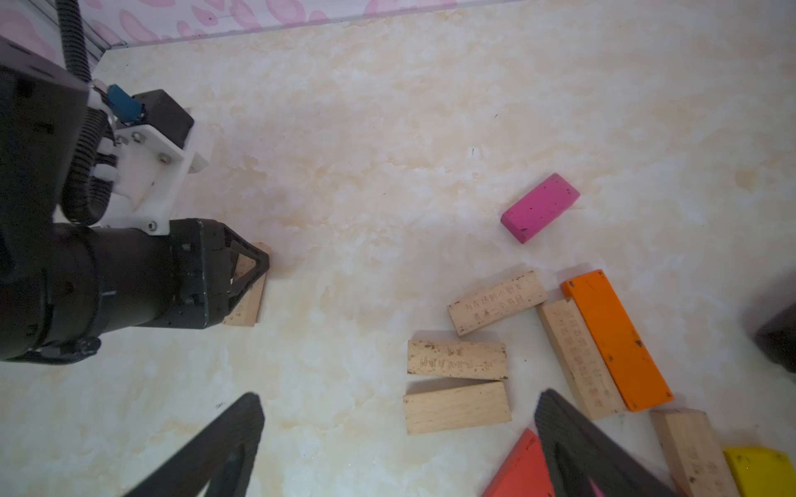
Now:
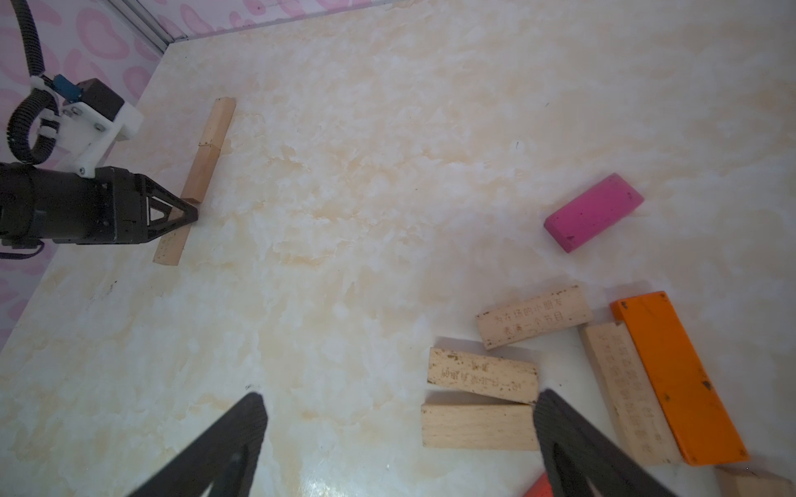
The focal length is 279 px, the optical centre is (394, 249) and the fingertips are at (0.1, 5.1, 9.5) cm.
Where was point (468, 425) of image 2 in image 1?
[448, 407]
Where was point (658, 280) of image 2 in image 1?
[595, 260]
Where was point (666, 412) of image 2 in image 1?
[610, 370]
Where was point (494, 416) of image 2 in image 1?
[471, 395]
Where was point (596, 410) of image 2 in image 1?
[556, 377]
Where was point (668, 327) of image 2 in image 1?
[606, 298]
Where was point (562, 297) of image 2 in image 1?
[521, 281]
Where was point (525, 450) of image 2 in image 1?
[501, 422]
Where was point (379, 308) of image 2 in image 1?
[356, 309]
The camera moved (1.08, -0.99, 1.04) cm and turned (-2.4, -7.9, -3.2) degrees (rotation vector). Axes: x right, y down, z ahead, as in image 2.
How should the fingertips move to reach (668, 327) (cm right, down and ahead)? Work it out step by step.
Same point in image 1: (606, 298)
Lens distortion: small, but non-square pixels can throw off triangulation
Depth ≈ 17.6 cm
Right of the camera ≈ 17.3 cm
Down from the camera ≈ 4.6 cm
Offset = (right, down, depth) − fingertips = (17.3, 4.6, 17.6) − (0.1, 5.1, 9.5) = (17.2, -0.5, 8.1) cm
Between the fingers? no
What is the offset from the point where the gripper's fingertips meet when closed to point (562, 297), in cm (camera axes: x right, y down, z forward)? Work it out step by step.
Same point in image 1: (521, 281)
Lens distortion: small, but non-square pixels can throw off triangulation
Depth ≈ 19.9 cm
Right of the camera ≈ 12.0 cm
Down from the camera ≈ 3.2 cm
Offset = (right, down, depth) − fingertips = (12.0, 3.2, 19.9) − (0.1, 5.1, 9.5) = (11.9, -1.9, 10.4) cm
Between the fingers? no
